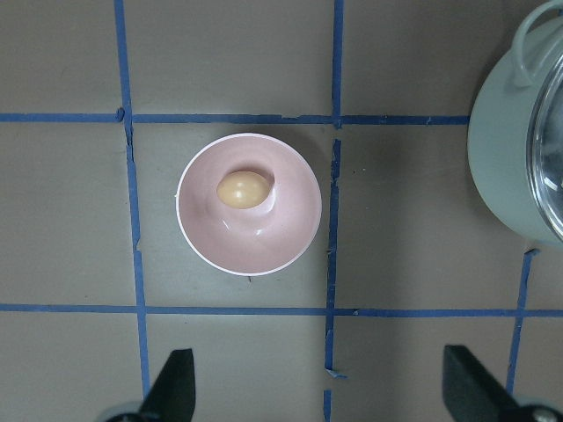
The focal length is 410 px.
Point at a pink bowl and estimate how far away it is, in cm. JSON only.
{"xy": [257, 241], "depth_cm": 47.6}
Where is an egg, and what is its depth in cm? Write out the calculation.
Position in the image: (243, 189)
Opposite edges: (216, 190), (269, 190)
Span in pixels = 269 − 216 = 53 px
Real span ≈ 5.8 cm
Depth = focal length × real span ÷ span in pixels = 410 × 5.8 ÷ 53 = 44.9 cm
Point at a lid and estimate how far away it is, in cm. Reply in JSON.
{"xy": [546, 129], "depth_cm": 34.7}
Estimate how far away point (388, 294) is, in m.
0.511
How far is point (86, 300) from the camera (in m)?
0.516
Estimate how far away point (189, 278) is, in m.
0.509
